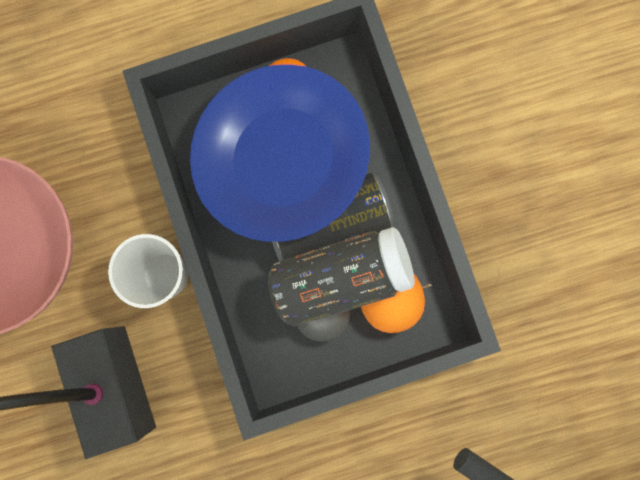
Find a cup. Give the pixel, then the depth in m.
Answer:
(147, 271), 0.778 m

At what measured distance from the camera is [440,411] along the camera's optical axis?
0.768 metres

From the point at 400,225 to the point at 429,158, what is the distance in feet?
0.312

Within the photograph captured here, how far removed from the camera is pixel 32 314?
71.1cm

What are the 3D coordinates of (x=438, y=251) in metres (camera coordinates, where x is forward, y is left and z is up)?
(0.768, -0.124, -0.012)

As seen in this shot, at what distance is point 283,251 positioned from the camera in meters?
0.719

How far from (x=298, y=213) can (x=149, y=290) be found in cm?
18.8

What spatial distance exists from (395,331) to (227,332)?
6.60 inches

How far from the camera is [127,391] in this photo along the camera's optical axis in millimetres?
707

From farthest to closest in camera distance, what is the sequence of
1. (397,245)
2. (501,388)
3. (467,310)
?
(501,388), (467,310), (397,245)

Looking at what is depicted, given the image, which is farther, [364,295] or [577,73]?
[577,73]

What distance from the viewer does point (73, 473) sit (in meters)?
0.763

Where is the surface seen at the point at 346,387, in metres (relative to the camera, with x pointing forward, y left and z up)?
(0.709, -0.026, -0.143)

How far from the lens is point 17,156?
79.3cm

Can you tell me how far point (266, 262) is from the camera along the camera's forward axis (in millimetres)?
779

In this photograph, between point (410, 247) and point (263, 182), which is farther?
point (410, 247)

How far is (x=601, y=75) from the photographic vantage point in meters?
0.800

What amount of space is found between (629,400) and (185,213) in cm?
50.0
